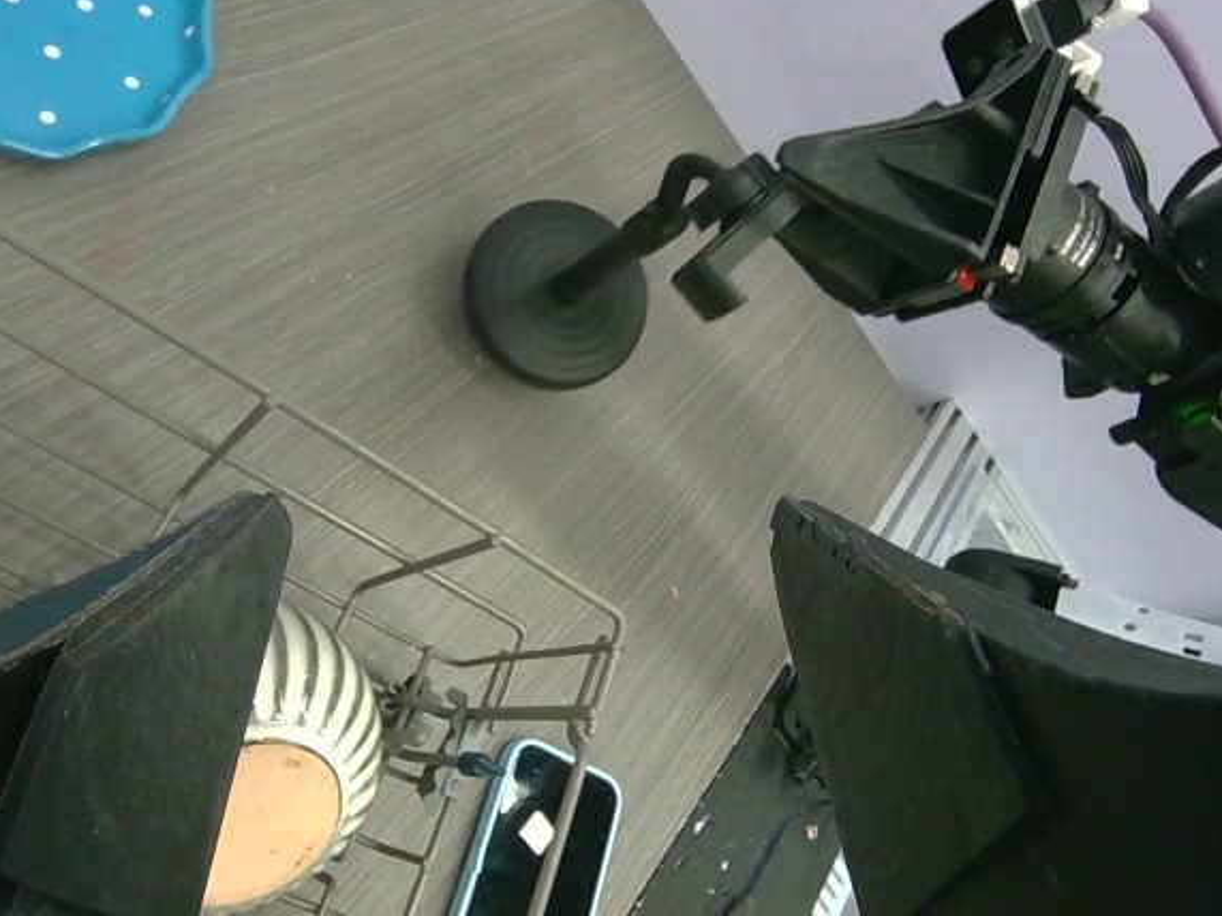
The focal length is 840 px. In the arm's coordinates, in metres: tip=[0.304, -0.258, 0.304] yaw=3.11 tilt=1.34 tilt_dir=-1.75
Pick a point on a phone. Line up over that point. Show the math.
Phone: pixel (516, 818)
Going straight down, the gripper lands at: (191, 673)
Error right in the picture ≈ 0.164 m
Error up in the picture ≈ -0.063 m
Picture right, in the arm's axes = (cos(yaw), sin(yaw)) = (cos(3.11), sin(3.11)) = (-1.000, 0.032)
Picture up, in the arm's axes = (-sin(yaw), cos(yaw)) = (-0.032, -1.000)
Move = error right × picture right + error up × picture up = 0.164 × (-1.000, 0.032) + (-0.063) × (-0.032, -1.000) = (-0.162, 0.068) m
New position = tip + move = (0.304, -0.258) + (-0.162, 0.068) = (0.142, -0.190) m
Distance to move = √((-0.162)² + 0.068²) = 0.176 m
Lined up to begin with (within 0.02 m)? 0.176 ≥ 0.02, so no
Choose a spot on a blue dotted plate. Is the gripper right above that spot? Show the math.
Blue dotted plate: pixel (37, 18)
Going straight down, the gripper lands at: (191, 673)
Error right in the picture ≈ -0.127 m
Error up in the picture ≈ 0.305 m
Picture right, in the arm's axes = (cos(yaw), sin(yaw)) = (cos(3.11), sin(3.11)) = (-1.000, 0.032)
Picture up, in the arm's axes = (-sin(yaw), cos(yaw)) = (-0.032, -1.000)
Move = error right × picture right + error up × picture up = -0.127 × (-1.000, 0.032) + 0.305 × (-0.032, -1.000) = (0.117, -0.309) m
New position = tip + move = (0.304, -0.258) + (0.117, -0.309) = (0.421, -0.567) m
Distance to move = √(0.117² + (-0.309)²) = 0.330 m
Lined up (within 0.02 m)? 0.330 ≥ 0.02, so no
